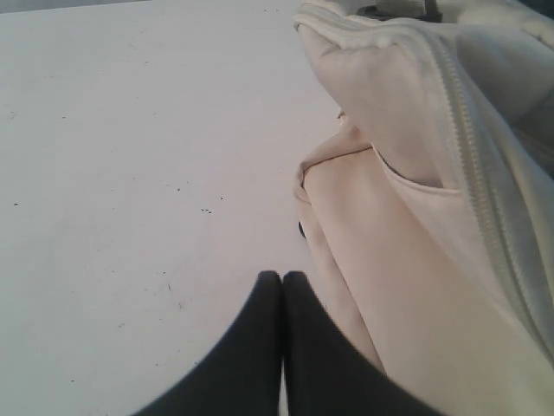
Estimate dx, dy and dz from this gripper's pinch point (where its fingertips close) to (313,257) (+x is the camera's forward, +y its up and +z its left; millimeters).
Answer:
(148, -11, -22)

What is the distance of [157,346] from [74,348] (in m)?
0.045

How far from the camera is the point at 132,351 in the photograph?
0.765ft

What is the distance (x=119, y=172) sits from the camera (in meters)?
0.342

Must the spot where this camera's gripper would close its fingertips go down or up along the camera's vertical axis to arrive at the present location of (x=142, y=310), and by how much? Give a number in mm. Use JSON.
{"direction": "down", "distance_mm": 39}

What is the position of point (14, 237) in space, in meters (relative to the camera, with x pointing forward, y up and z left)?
(0.295, -0.034, 0.179)

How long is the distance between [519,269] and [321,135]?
0.258 metres

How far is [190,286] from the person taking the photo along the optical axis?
26.1cm

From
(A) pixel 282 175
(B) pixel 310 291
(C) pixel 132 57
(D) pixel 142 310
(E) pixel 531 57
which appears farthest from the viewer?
(C) pixel 132 57

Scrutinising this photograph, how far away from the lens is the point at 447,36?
0.421ft

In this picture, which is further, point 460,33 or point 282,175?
point 282,175

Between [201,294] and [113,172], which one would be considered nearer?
[201,294]

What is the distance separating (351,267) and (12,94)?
1.268 ft

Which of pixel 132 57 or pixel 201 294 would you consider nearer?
pixel 201 294

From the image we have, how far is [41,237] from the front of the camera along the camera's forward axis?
0.294 m

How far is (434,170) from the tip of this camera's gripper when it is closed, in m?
0.065

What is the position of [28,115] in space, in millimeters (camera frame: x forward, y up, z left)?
(403, 68, 231)

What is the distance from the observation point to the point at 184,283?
26.3 centimetres

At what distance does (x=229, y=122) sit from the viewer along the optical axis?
0.387 metres

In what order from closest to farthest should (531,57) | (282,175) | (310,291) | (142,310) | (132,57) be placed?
(310,291) → (531,57) → (142,310) → (282,175) → (132,57)

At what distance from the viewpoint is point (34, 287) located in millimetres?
266

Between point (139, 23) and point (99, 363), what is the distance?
0.436 m

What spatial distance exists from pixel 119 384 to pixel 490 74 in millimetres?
218

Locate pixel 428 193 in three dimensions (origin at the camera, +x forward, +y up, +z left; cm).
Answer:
(14.2, -0.2, -5.1)

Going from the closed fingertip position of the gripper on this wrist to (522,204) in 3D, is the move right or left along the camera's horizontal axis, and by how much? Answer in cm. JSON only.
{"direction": "right", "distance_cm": 6.6}

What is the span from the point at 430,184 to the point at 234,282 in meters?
0.153

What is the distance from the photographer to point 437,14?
189 millimetres
